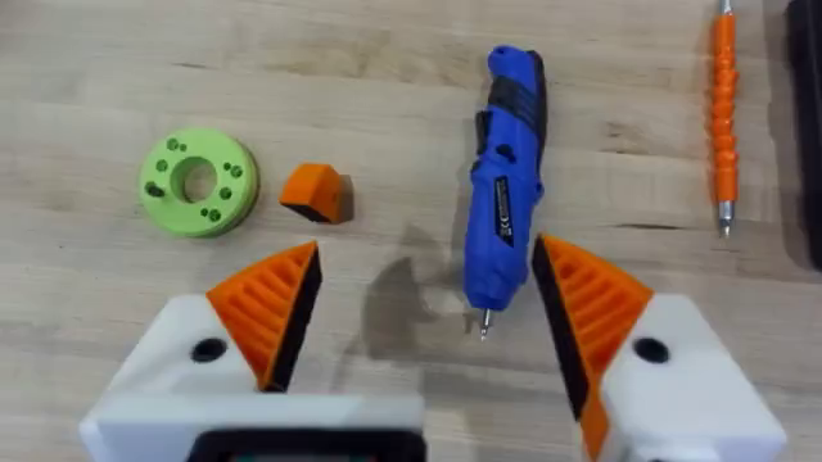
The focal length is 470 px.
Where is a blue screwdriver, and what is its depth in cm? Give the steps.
Pixel: (511, 121)
Endpoints: (496, 310), (517, 49)
Size in pixels = sqrt((517 - 496)^2 + (310 - 49)^2) = 262 px
Real size ≈ 20.1 cm
Depth = focal length * real size / size in pixels = 470 * 20.1 / 262 = 36.1 cm
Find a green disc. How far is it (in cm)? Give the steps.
Pixel: (195, 146)
Endpoints: (139, 182), (257, 182)
Size in pixels = 257 - 139 = 118 px
Real size ≈ 9.2 cm
Depth = focal length * real size / size in pixels = 470 * 9.2 / 118 = 36.6 cm
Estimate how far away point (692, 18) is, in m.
0.41
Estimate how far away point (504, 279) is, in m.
0.33
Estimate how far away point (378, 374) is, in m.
0.37
